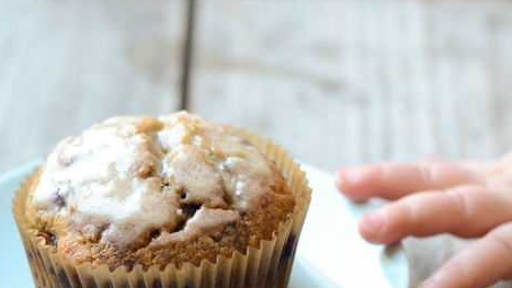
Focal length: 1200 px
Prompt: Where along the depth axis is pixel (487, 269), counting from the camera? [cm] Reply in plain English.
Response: The distance between the lens and pixel (487, 269) is 32 centimeters.

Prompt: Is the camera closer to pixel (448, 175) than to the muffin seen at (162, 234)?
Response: no

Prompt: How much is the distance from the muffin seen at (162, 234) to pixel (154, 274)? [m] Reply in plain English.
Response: Going straight from the muffin seen at (162, 234) to pixel (154, 274) covers 0.01 meters.

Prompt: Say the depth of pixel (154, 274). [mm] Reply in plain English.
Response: Pixel (154, 274) lies at roughly 280 millimeters from the camera.

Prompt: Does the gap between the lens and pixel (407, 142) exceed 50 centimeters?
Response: no

